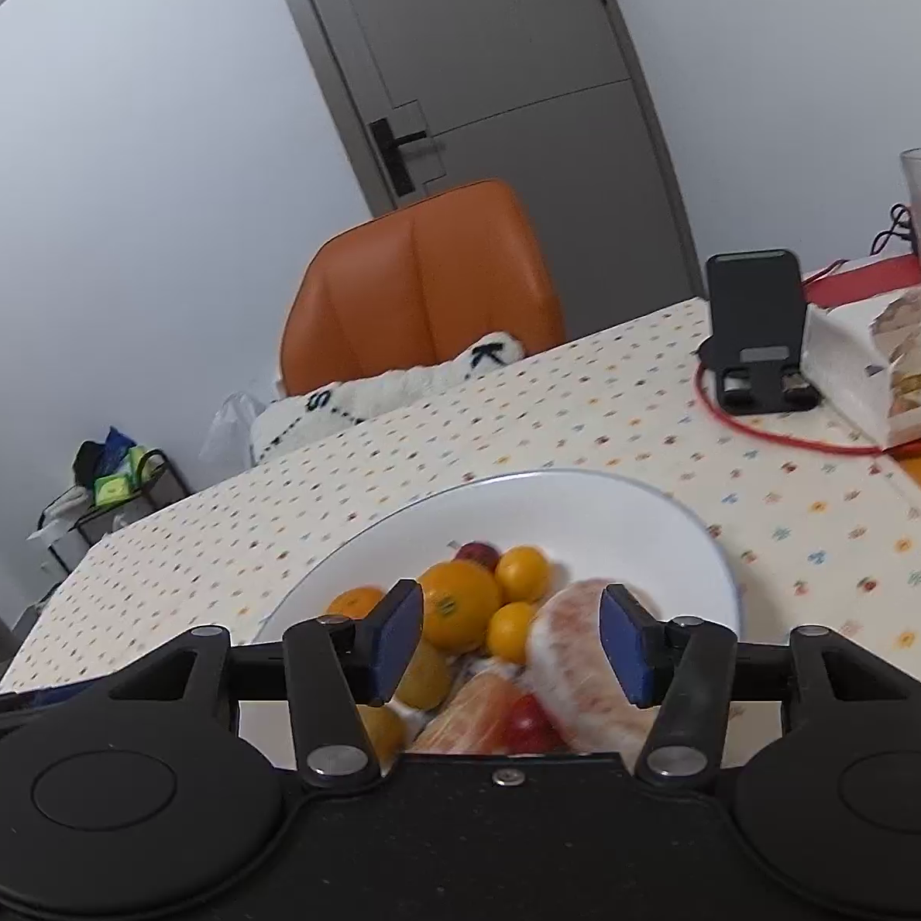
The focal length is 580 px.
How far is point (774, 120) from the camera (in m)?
0.936
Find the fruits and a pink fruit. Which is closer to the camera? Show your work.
Fruits: pixel (484, 618), depth ~ 22.9 cm
Pink fruit: pixel (577, 657), depth ~ 18.1 cm
Depths: 18.1 < 22.9
Closer to the camera: pink fruit
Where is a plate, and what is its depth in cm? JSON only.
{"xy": [492, 498], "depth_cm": 28.4}
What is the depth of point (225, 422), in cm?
153.3
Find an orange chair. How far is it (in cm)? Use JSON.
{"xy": [422, 285], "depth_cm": 82.3}
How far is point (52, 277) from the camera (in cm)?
144.7
